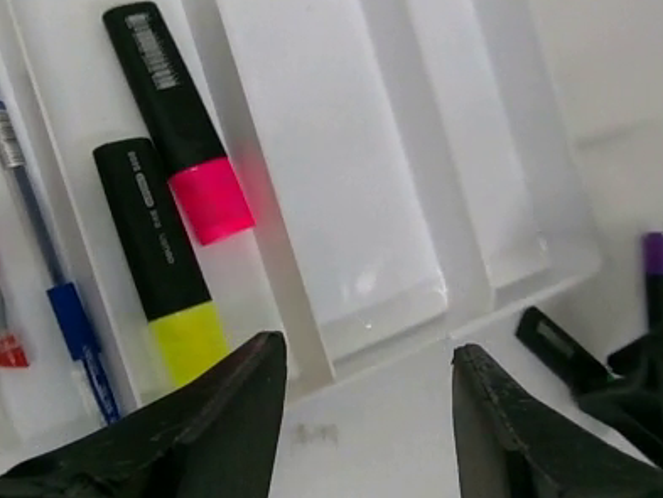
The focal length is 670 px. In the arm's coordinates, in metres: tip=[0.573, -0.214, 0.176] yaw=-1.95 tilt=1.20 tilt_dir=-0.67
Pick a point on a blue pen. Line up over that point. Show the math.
Blue pen: at (81, 343)
Spot straight below the gripper: (158, 383)
Error right in the picture ≈ -0.032 m
Error up in the picture ≈ 0.013 m
Picture right, in the arm's axes = (cos(yaw), sin(yaw)) = (cos(-1.95), sin(-1.95)) = (-0.370, -0.929)
Picture up, in the arm's axes = (-sin(yaw), cos(yaw)) = (0.929, -0.370)
Move = error right × picture right + error up × picture up = -0.032 × (-0.370, -0.929) + 0.013 × (0.929, -0.370) = (0.024, 0.025) m
Target = tip + move = (0.573, -0.214) + (0.024, 0.025) = (0.597, -0.189) m
Distance to move = √(0.024² + 0.025²) = 0.035 m
Already lined up (within 0.02 m)? 0.035 ≥ 0.02, so no
